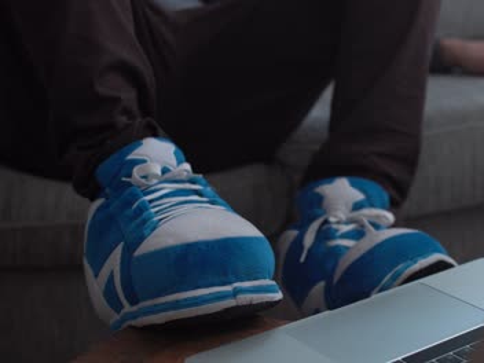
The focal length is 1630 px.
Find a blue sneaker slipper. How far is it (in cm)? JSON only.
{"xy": [171, 245], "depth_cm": 148.3}
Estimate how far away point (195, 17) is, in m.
1.94
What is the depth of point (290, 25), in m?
1.99
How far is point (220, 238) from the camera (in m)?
1.49
